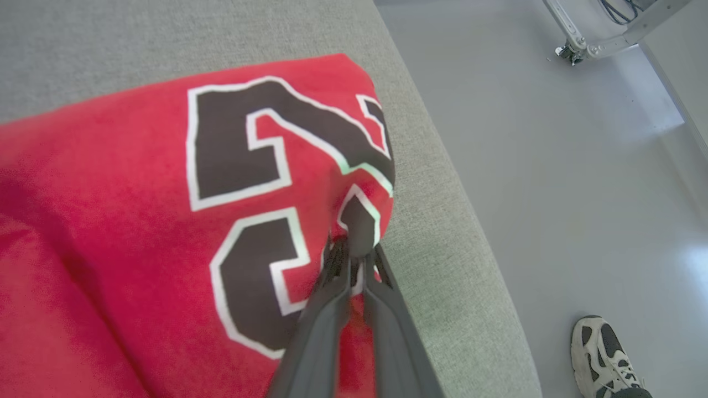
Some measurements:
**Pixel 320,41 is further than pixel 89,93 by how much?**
6.0 centimetres.

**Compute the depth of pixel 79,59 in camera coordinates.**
15.4 centimetres.

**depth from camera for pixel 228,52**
17.9 centimetres.

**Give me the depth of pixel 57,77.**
14.7 centimetres.

